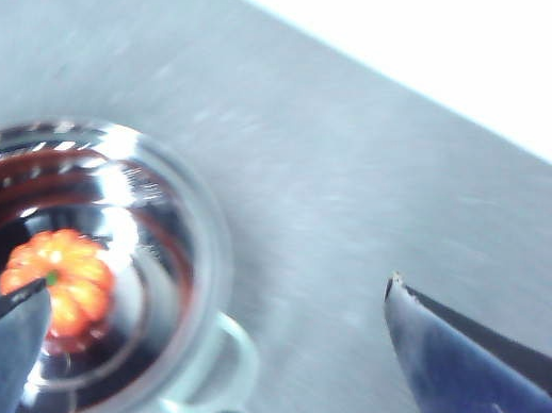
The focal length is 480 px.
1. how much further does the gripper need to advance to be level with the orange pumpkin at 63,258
8 inches along the approach axis.
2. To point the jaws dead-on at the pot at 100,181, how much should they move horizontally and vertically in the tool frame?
Aligning the claw with the pot at 100,181 in gripper coordinates takes 4 inches to the left and 2 inches down.
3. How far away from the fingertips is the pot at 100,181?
11 inches away.
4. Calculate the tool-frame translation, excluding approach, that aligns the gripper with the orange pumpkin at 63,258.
Move the gripper 4 inches to the left and 4 inches down.
